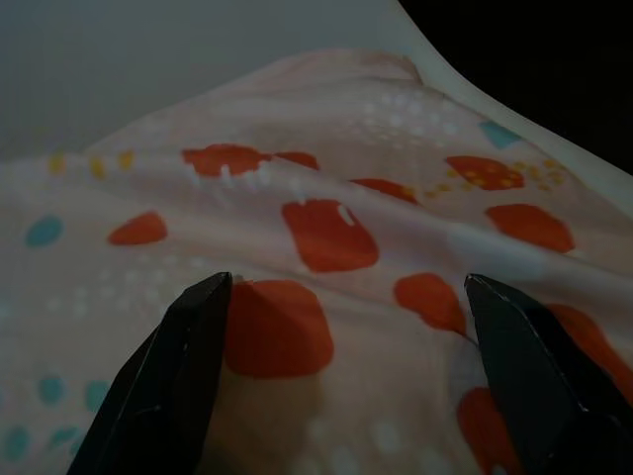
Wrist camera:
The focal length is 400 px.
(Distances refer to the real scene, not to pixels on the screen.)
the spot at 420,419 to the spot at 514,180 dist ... 9.5 cm
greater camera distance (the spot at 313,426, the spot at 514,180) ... the spot at 514,180
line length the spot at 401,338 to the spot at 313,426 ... 3.1 cm
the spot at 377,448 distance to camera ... 9.0 cm
